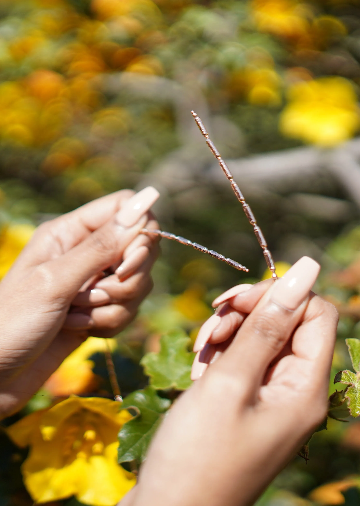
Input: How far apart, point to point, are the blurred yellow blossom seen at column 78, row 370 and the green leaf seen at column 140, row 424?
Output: 10.7 centimeters
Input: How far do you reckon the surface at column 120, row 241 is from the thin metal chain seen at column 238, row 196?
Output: 9.0 centimeters
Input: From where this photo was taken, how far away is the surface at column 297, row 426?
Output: 20.8 centimeters
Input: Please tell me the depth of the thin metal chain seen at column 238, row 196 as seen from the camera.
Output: 25.6 centimeters
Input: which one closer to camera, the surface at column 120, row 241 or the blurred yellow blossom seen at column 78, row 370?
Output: the surface at column 120, row 241
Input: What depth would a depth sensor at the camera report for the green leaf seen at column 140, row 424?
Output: 27.7 centimeters
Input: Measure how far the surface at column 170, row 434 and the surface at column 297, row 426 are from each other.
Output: 4.9 centimeters
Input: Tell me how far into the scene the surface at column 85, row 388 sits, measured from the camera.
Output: 35.5 centimeters
